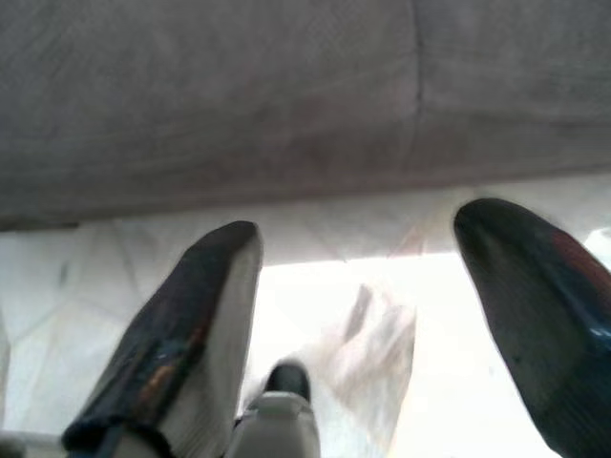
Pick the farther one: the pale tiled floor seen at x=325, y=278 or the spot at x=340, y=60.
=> the pale tiled floor seen at x=325, y=278
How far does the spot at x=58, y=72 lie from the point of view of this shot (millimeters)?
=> 291 millimetres
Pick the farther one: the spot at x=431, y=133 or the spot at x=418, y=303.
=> the spot at x=418, y=303
